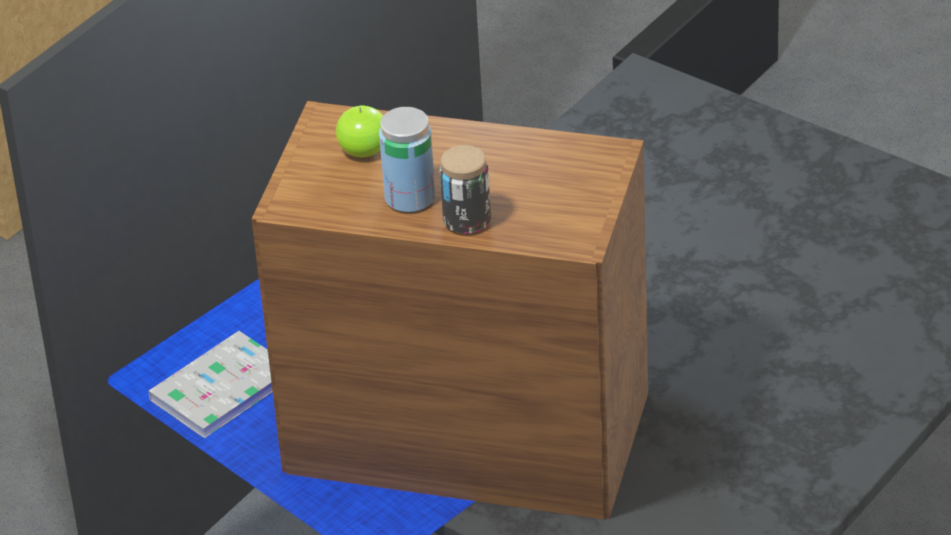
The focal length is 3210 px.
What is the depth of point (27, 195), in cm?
497.5
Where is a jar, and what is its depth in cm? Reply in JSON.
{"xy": [465, 189], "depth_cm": 446.2}
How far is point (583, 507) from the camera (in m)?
4.78
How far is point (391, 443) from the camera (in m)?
4.79
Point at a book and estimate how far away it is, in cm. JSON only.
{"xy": [216, 385], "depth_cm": 501.8}
